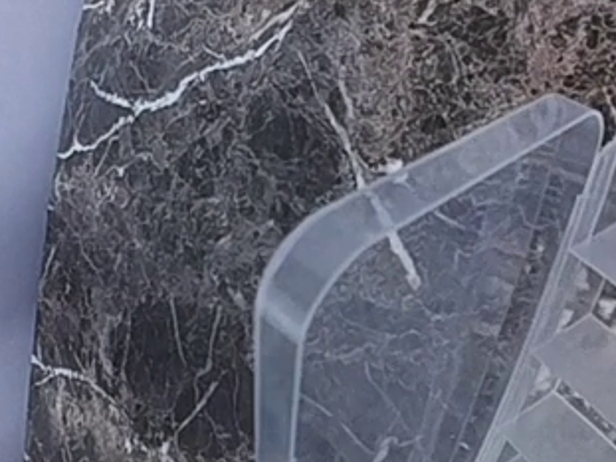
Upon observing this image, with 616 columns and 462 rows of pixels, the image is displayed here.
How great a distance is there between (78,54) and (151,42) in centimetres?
13.1

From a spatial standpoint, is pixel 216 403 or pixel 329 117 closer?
pixel 329 117

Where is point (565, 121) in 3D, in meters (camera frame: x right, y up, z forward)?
(0.067, 0.028, 0.166)

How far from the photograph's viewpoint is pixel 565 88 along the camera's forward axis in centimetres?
18.2

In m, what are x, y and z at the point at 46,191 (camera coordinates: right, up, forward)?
(-0.218, 0.034, 0.537)

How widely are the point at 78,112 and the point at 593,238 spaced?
0.401m

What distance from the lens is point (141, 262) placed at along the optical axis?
0.366 m

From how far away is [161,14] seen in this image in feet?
1.249

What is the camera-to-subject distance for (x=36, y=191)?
0.533 meters

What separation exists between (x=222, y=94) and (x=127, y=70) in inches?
4.75

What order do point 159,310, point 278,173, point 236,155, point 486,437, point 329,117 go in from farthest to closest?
point 159,310 → point 236,155 → point 278,173 → point 329,117 → point 486,437

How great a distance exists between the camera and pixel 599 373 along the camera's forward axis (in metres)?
0.158

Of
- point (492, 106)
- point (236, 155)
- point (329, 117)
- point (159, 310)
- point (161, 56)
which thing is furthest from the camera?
point (161, 56)

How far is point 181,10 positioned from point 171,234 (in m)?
0.127

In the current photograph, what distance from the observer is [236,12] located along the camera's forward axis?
318 mm

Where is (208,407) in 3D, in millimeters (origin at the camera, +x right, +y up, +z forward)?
(-45, -81, 302)

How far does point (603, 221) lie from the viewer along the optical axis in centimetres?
16.0

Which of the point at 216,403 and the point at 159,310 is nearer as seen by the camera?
the point at 216,403

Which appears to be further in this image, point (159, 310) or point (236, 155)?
point (159, 310)

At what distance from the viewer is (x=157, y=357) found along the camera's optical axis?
34.3 centimetres

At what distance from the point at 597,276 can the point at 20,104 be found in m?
0.486

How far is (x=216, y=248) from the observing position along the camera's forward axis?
31.0 centimetres

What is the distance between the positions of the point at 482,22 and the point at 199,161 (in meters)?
0.168
